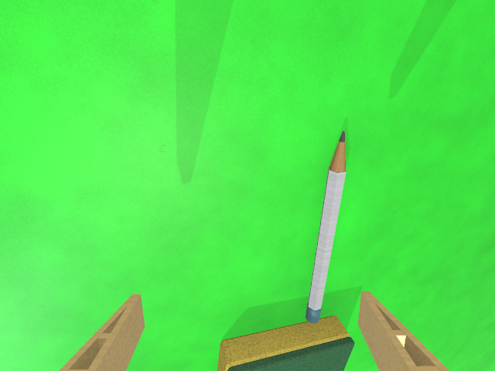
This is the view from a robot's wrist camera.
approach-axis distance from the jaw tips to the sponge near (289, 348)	7 cm
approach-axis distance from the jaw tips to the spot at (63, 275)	3 cm
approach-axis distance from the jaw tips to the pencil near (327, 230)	6 cm
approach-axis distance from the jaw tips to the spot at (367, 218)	9 cm
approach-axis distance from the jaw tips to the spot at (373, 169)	8 cm
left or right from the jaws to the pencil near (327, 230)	Right
